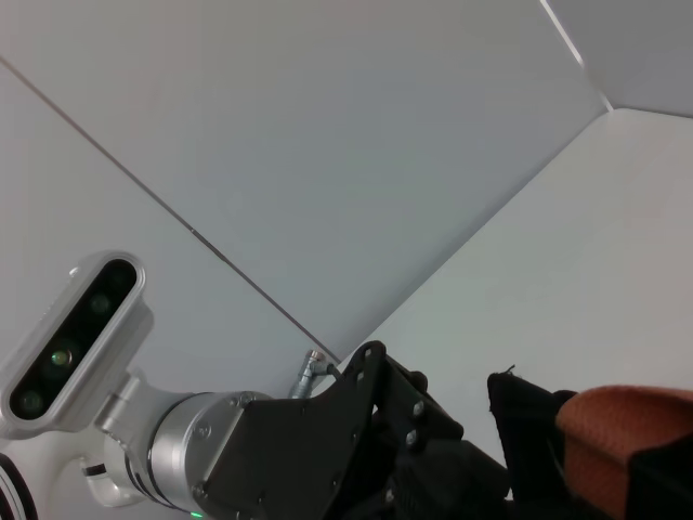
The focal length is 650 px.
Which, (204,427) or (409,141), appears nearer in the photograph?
(204,427)

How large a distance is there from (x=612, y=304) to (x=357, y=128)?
11.19 inches

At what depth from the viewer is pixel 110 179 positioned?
0.581 metres

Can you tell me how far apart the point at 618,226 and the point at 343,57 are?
0.291 metres

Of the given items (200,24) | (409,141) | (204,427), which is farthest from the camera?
(409,141)

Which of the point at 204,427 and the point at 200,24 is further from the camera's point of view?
the point at 200,24

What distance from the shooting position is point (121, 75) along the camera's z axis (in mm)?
556

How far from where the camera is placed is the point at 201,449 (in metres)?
0.249

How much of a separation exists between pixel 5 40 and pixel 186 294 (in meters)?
0.262

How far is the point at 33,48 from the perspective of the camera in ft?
1.737

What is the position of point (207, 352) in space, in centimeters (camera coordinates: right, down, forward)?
(-14.9, 9.2, 66.7)

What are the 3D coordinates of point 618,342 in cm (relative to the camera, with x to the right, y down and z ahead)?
(19.6, 6.0, 48.9)

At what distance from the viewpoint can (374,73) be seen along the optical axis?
2.051 feet

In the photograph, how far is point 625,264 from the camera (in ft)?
1.776

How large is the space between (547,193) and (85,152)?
1.472ft

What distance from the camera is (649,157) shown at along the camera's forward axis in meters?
0.619

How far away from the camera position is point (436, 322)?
0.652 meters

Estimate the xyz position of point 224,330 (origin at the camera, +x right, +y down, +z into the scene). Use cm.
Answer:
(-13.1, 7.0, 66.5)

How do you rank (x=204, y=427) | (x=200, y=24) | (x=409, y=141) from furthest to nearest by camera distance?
(x=409, y=141)
(x=200, y=24)
(x=204, y=427)

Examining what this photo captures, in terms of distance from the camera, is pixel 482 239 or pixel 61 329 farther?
pixel 482 239

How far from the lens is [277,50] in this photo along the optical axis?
1.933 ft

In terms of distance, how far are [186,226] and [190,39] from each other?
167 millimetres

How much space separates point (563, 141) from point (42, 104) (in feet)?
1.688
